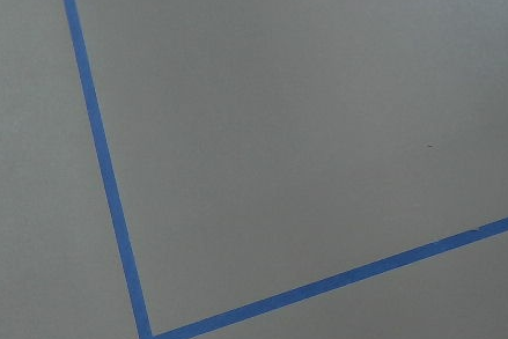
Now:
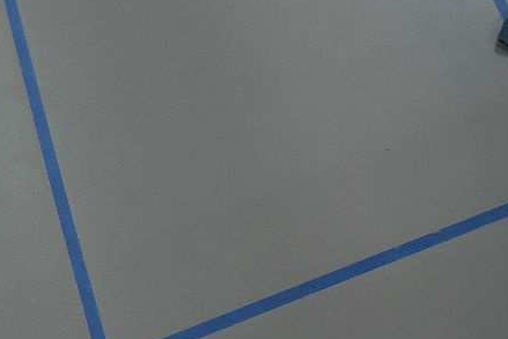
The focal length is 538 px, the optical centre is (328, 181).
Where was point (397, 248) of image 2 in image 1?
[436, 243]
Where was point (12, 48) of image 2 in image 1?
[66, 31]
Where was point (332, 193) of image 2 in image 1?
[373, 186]
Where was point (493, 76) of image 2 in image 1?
out of view
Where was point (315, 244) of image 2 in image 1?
[355, 235]
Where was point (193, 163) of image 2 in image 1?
[239, 151]
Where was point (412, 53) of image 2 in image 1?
[457, 53]
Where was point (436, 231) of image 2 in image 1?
[475, 229]
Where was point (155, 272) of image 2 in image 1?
[198, 255]
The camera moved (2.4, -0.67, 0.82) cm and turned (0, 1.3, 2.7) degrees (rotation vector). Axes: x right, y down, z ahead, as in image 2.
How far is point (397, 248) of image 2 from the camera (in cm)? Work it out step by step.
Same point in image 1: (436, 243)
Lens distortion: small
Corrected for the turn = (436, 243) rotated by (0, -1.3, -2.7) degrees = (426, 238)
Shift in x = 426 − 397 = 29 px
Pixels from centre = 426 − 328 = 98 px
Depth = (focal length × move right − pixels from centre × move ahead) ÷ shift = (538 × 2.4 − 98 × 0.82) ÷ 29 = (1291.2 − 80.36) ÷ 29 = 1210.84 ÷ 29 = 41.8 cm
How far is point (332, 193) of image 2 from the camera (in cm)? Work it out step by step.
Same point in image 1: (373, 186)
Lens distortion: small
Corrected for the turn = (373, 186) rotated by (0, -1.3, -2.7) degrees = (361, 184)
Shift in x = 361 − 332 = 29 px
Pixels from centre = 361 − 328 = 33 px
Depth = (focal length × move right − pixels from centre × move ahead) ÷ shift = (538 × 2.4 − 33 × 0.82) ÷ 29 = (1291.2 − 27.06) ÷ 29 = 1264.14 ÷ 29 = 43.6 cm
